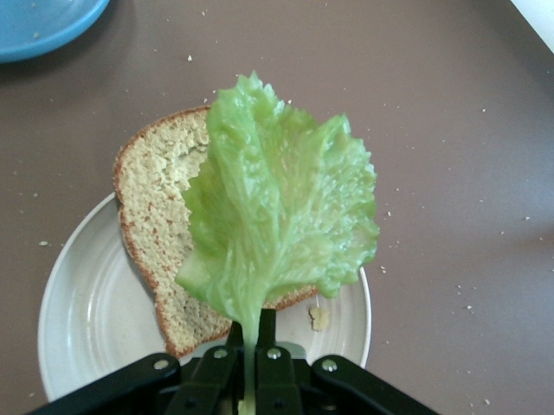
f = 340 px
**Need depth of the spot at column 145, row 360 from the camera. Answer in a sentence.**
The distance from the camera to the spot at column 145, row 360 is 4.4 in.

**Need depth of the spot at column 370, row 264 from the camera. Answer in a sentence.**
The distance from the camera to the spot at column 370, row 264 is 10.4 in.

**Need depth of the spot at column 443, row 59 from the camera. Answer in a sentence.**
The distance from the camera to the spot at column 443, row 59 is 13.9 in.

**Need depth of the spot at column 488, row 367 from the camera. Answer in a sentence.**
The distance from the camera to the spot at column 488, row 367 is 10.1 in.

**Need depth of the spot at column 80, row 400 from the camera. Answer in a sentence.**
The distance from the camera to the spot at column 80, row 400 is 3.7 in.

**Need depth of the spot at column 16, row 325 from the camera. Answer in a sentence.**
The distance from the camera to the spot at column 16, row 325 is 8.2 in.

